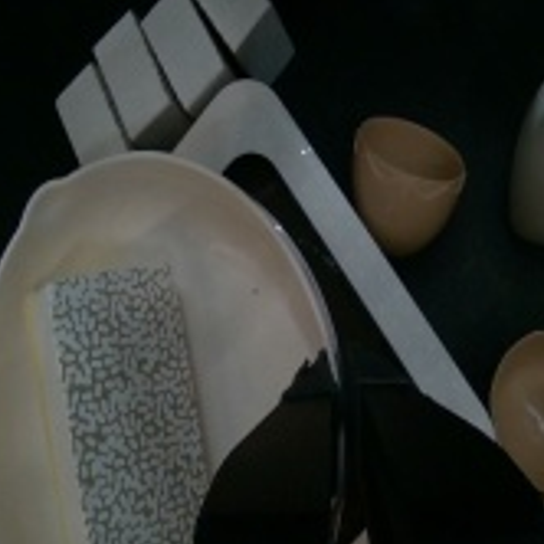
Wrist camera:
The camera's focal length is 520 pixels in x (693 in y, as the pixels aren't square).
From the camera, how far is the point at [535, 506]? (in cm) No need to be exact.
7 centimetres
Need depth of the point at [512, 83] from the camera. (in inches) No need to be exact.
8 inches
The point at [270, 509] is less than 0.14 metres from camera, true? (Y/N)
Y
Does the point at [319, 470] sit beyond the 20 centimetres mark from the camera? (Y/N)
N
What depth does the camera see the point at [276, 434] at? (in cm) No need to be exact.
10 centimetres
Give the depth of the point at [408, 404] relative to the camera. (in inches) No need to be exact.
4 inches
